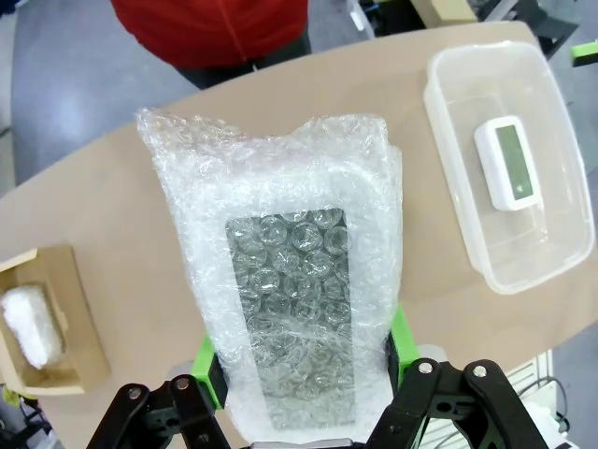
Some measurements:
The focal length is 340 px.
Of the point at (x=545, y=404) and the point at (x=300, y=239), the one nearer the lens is the point at (x=300, y=239).
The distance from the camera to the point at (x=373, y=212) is 10.3 centimetres.
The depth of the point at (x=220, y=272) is 10.7 centimetres.
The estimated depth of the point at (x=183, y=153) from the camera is 10.1 centimetres.
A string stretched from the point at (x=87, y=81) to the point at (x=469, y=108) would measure 179.1 centimetres.
